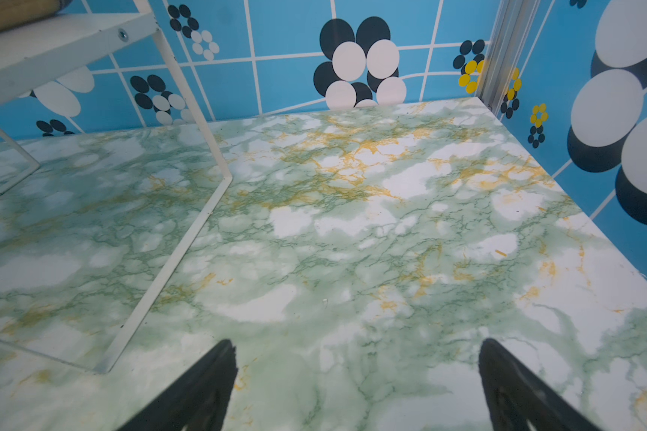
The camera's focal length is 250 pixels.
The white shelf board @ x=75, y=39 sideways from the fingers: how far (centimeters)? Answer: left 16.5 centimeters
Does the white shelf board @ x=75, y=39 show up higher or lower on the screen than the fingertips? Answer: higher
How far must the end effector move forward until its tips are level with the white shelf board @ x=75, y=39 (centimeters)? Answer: 11.8 centimeters
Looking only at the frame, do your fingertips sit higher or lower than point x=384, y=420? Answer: higher
